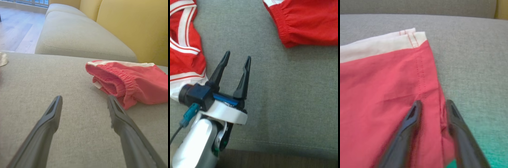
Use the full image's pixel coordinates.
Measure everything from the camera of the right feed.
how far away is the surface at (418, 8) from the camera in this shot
Depth: 29.8 centimetres.
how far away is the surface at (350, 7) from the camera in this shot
Depth: 33.1 centimetres.
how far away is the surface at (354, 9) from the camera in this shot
Depth: 33.2 centimetres.
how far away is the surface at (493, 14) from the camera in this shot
Depth: 28.0 centimetres.
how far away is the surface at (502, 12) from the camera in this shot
Depth: 27.4 centimetres.
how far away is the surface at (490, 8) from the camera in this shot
Depth: 27.3 centimetres.
